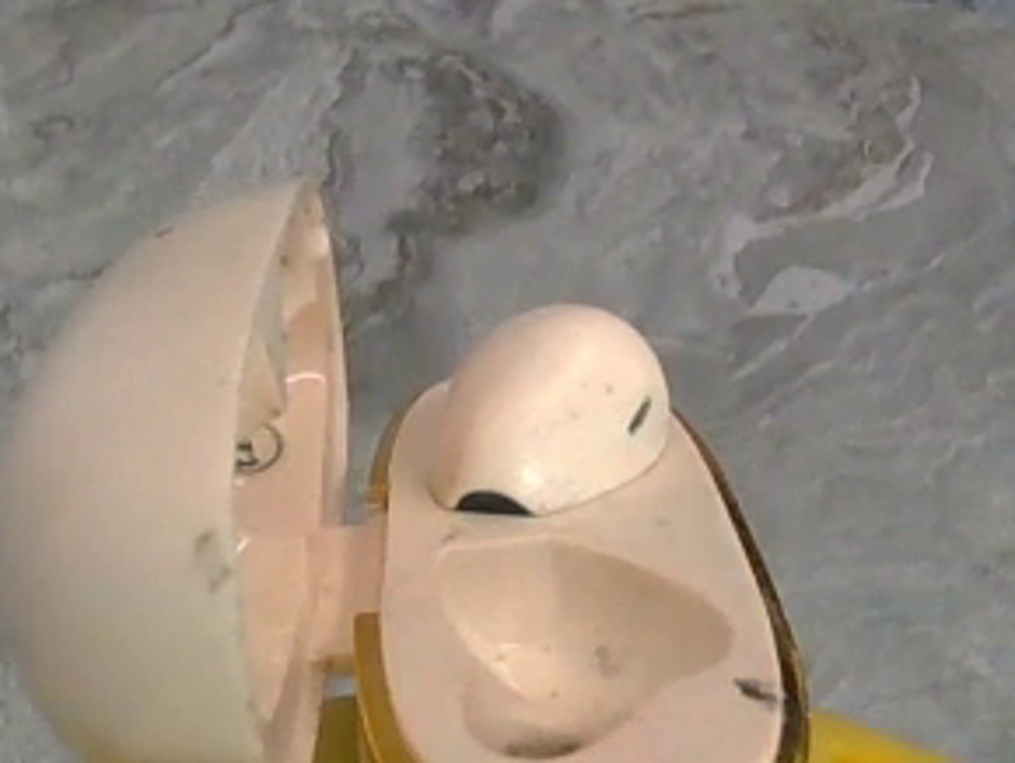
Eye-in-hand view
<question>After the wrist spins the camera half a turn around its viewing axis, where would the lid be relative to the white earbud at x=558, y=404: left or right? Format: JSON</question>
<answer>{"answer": "right"}</answer>
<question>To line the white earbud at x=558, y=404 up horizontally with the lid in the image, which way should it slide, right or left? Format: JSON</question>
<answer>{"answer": "left"}</answer>
